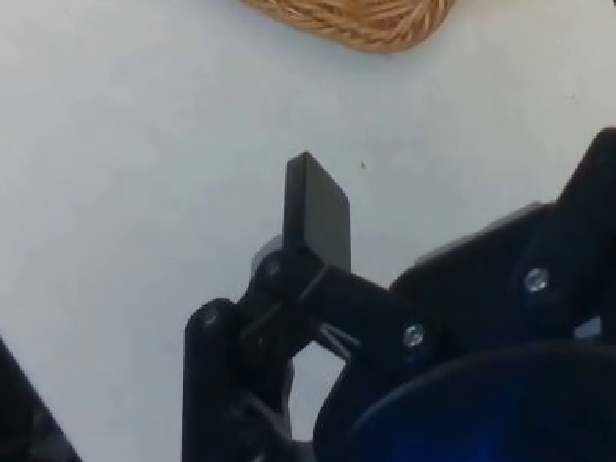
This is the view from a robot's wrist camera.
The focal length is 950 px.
Work out how far the point at column 502, row 101 is from the point at column 419, row 118. Answer in inches.
=> 1.9 inches.
Range to the point at column 49, row 227? Answer in inches.
=> 24.6 inches.
Can you measure the point at column 215, row 185 to the point at column 107, row 174? Answer in inches.
=> 2.7 inches.
how far is it the point at column 226, row 82 to the point at column 137, row 370
Answer in inches.
=> 9.3 inches.
How far away does the point at column 419, row 118 sit from the point where this was shot? Answer in inches.
=> 21.2 inches.
